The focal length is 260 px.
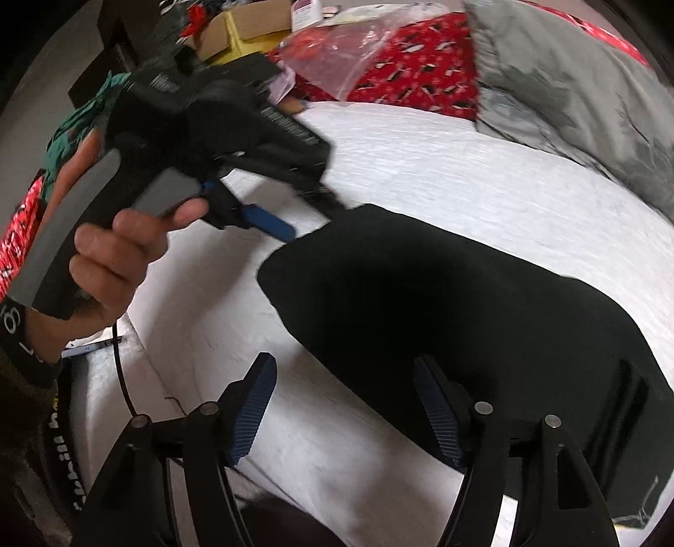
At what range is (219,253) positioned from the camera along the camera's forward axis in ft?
0.864

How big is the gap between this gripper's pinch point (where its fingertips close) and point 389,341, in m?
0.041

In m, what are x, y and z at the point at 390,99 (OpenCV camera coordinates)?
(0.104, -0.429, 0.464)

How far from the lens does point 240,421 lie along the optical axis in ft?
0.236

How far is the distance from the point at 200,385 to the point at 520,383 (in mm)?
240

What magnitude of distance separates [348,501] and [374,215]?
0.705 ft

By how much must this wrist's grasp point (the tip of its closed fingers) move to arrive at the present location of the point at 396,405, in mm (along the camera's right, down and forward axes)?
(30, 33, 13)

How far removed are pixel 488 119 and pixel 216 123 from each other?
1.363 ft

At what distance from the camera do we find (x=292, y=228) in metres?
0.231

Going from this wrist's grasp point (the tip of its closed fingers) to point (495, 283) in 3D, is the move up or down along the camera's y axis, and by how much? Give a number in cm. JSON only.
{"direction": "up", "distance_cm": 4.0}

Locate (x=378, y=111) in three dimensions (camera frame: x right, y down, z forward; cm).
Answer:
(6.8, -35.4, 42.6)

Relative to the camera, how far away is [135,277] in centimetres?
9.7

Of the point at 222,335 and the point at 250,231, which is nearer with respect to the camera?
the point at 222,335

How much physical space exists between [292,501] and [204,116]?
22.9cm

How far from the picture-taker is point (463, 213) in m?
0.221

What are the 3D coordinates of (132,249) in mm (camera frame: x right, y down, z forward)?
(-102, -19, 94)

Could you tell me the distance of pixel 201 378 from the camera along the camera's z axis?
0.190 m

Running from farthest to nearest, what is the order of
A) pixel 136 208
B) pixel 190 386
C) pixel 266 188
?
pixel 266 188 → pixel 190 386 → pixel 136 208

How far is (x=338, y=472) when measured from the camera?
13.3 cm

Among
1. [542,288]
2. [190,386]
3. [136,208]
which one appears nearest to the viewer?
[136,208]

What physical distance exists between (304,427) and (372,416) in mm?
45

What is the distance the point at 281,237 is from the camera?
0.747 ft

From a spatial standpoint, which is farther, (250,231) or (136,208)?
(250,231)

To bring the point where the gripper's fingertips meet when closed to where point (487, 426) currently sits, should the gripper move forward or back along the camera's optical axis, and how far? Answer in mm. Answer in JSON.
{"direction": "back", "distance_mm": 67}

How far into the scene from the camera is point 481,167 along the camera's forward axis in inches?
10.10

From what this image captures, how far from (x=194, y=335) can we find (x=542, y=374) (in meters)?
0.282

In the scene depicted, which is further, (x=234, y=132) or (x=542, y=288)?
(x=542, y=288)
